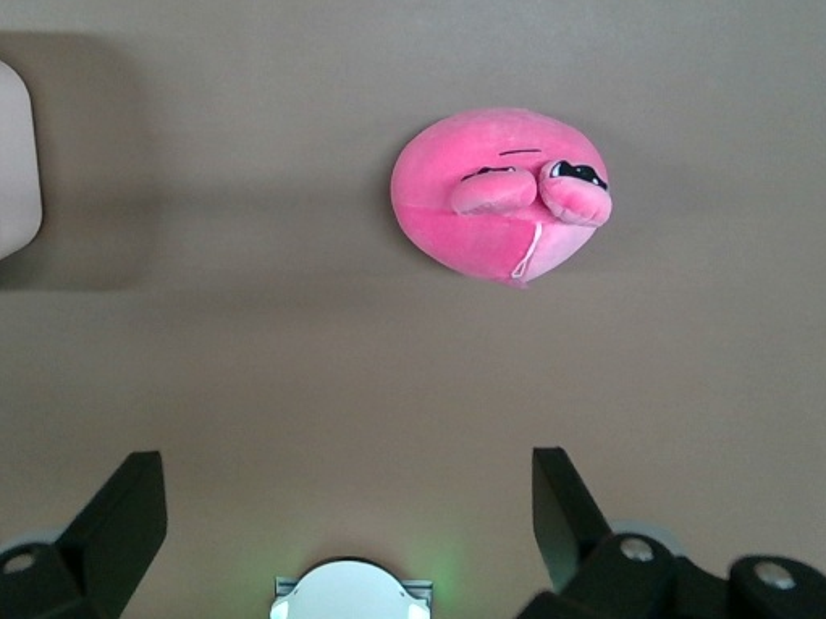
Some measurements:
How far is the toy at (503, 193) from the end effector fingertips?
11.9 in

